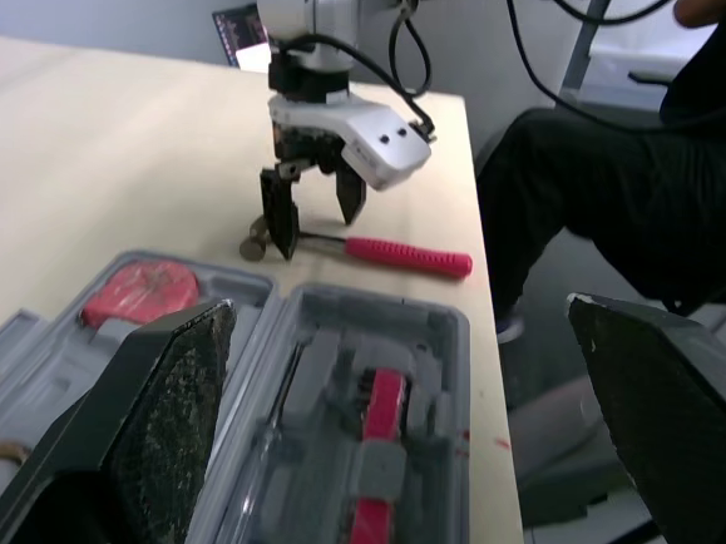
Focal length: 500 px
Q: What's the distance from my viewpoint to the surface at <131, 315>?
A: 28.6 centimetres
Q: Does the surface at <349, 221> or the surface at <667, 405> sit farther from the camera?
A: the surface at <349, 221>
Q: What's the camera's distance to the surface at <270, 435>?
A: 23.9 centimetres
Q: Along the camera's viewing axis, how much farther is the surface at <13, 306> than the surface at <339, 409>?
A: 4.7 centimetres
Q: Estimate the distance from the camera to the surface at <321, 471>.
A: 23.0 centimetres
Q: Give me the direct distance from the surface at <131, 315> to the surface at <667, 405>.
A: 28.0 centimetres
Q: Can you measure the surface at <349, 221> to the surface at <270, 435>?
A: 20.7 centimetres
